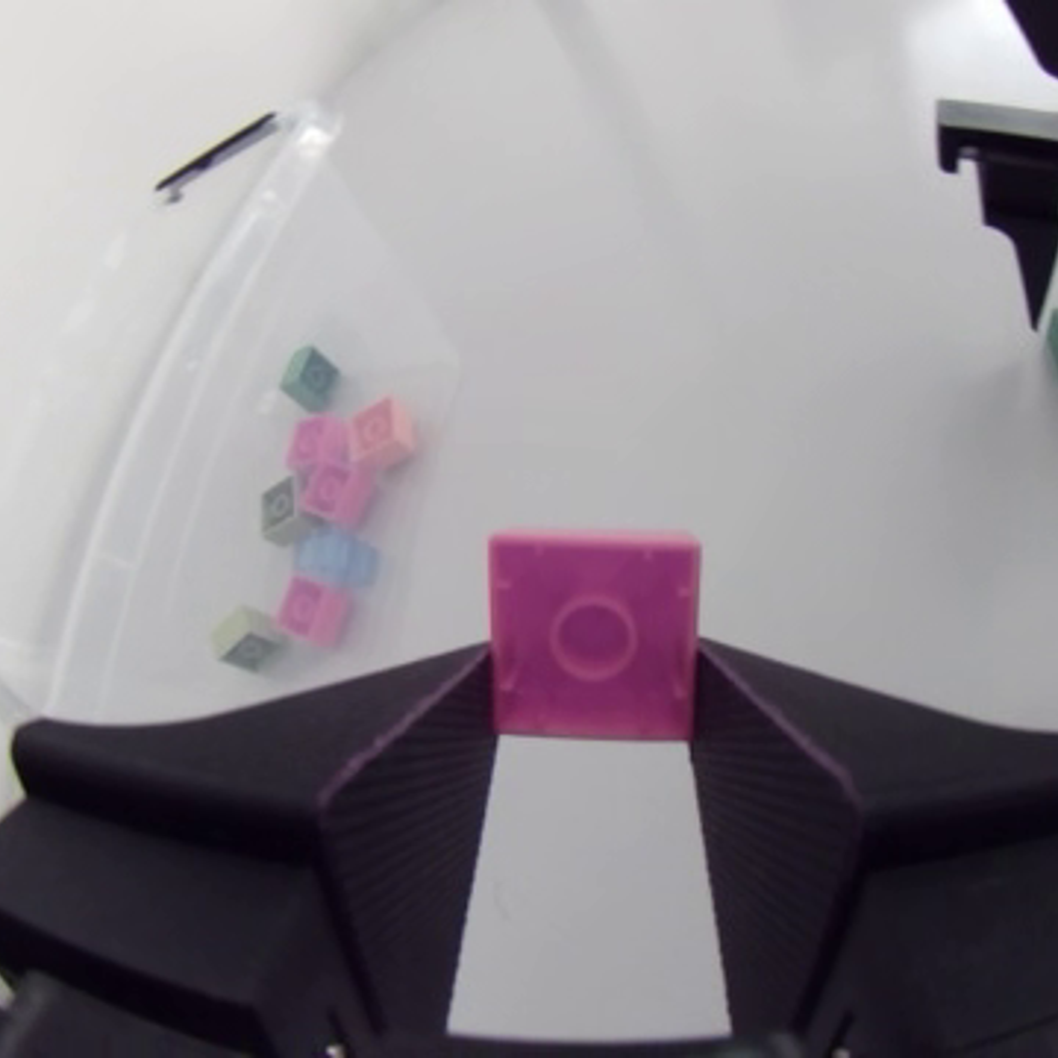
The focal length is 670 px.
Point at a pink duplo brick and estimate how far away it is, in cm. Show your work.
Position in the image: (595, 589)
Endpoints: (493, 634), (696, 638)
Apparent size = sqrt((696 - 493)^2 + (638 - 634)^2) = 203 px
Physical size ≈ 2.9 cm
Distance from the camera = focal length * physical size / apparent size = 670 * 2.9 / 203 = 9.6 cm
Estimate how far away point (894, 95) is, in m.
0.35
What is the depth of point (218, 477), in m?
0.21
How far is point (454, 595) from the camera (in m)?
0.32
